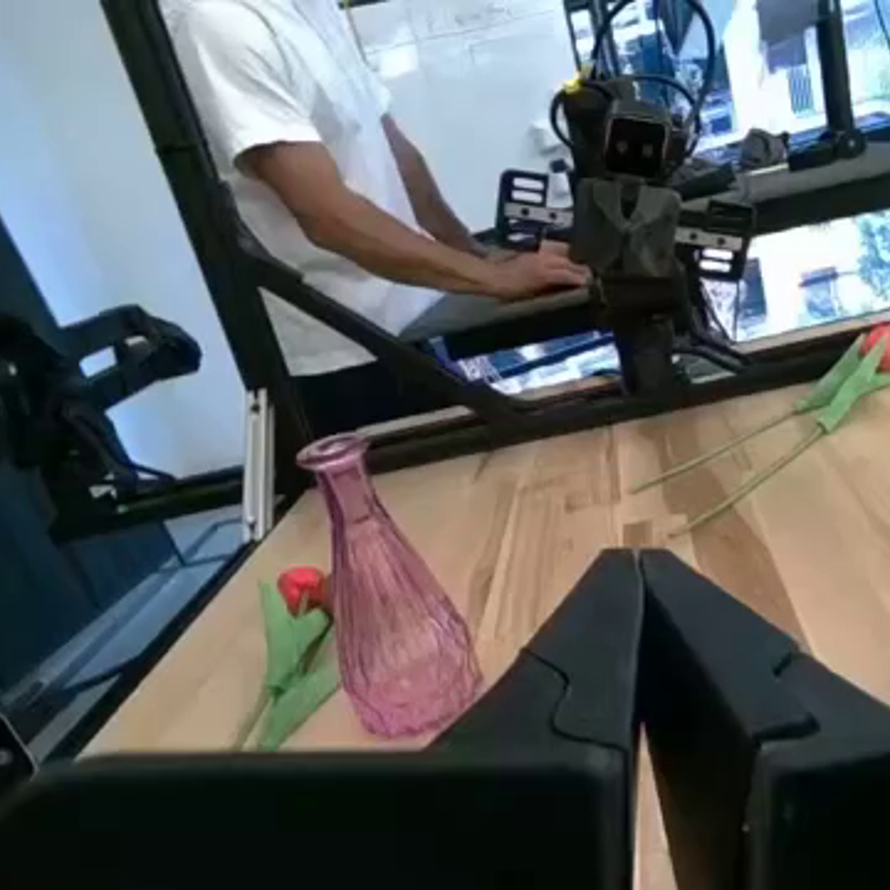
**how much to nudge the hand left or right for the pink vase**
Measured left/right from the fingertips, the pink vase sits 3.6 in to the left.

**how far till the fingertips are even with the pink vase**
Depth-wise, along the approach, the pink vase lies in front of the fingers by 9.6 in.

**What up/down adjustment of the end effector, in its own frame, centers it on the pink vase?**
In the gripper's frame, the pink vase's up/down displacement from the approach line is 7.3 in down.

